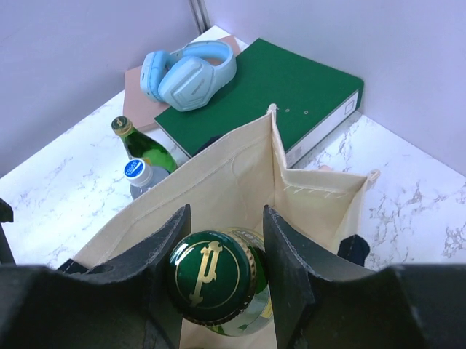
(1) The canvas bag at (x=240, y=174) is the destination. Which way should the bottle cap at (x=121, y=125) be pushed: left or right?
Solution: right
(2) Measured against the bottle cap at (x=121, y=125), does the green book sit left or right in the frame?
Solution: right
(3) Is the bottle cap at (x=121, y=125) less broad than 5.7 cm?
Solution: Yes
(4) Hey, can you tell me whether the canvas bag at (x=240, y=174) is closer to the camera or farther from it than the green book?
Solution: closer
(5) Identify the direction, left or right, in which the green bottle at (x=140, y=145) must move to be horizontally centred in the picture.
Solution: right
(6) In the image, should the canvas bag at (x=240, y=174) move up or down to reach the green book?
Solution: up
